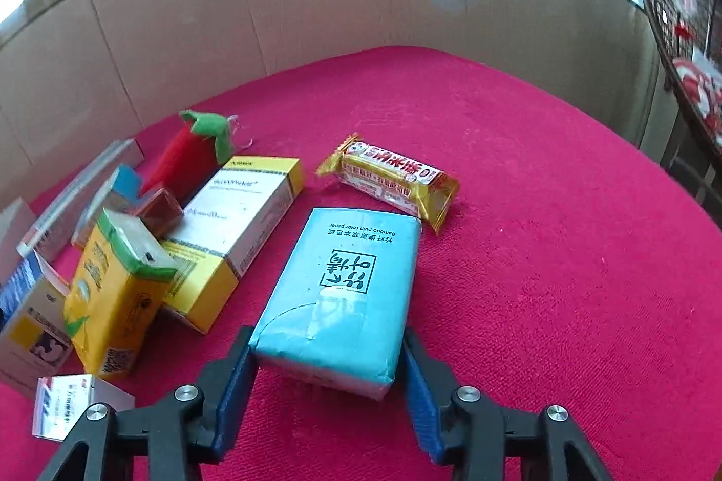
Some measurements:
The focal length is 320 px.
Question: Check whether the teal tissue pack at (330, 325) measures more than 11 centimetres from side to side. Answer yes or no.
Answer: no

Question: How far is the teal tissue pack at (330, 325) away from the yellow tissue pack at (123, 279) (cm)? Roughly is fine. Say it as you would aloud.
Answer: nine centimetres

Question: what depth is the teal tissue pack at (330, 325) at
Use cm. Roughly is fine. Say it as you would aloud.
Answer: ten centimetres

